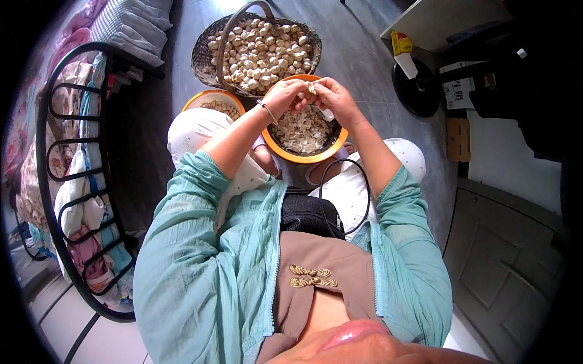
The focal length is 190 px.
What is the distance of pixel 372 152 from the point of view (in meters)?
0.350

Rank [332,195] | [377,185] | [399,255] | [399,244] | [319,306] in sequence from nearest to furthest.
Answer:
[319,306] → [399,255] → [399,244] → [377,185] → [332,195]

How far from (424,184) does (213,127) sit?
110.3cm

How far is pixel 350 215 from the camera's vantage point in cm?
43.7

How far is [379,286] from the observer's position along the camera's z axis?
19.6 cm

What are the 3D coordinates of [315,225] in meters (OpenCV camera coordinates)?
(0.048, 0.073, 0.354)

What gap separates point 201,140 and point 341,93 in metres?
0.307

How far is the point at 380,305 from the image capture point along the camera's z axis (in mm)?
172

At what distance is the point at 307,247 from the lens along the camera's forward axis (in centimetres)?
26.9

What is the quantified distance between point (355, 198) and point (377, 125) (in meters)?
0.563

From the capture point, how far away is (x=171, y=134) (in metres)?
0.335

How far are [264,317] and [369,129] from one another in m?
0.359

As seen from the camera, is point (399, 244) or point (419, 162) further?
point (419, 162)

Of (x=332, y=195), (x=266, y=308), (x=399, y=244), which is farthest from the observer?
(x=332, y=195)

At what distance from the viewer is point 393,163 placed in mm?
344

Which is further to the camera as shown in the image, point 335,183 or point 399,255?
point 335,183

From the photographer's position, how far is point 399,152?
1.248 feet

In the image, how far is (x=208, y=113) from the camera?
1.216 feet

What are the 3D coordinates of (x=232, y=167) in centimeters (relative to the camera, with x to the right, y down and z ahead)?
(-11.3, -4.0, 35.4)

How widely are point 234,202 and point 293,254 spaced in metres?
0.201

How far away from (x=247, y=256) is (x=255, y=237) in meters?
0.037

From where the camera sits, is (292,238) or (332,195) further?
(332,195)

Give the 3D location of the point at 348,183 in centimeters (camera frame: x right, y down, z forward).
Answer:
(14.5, -1.2, 44.9)
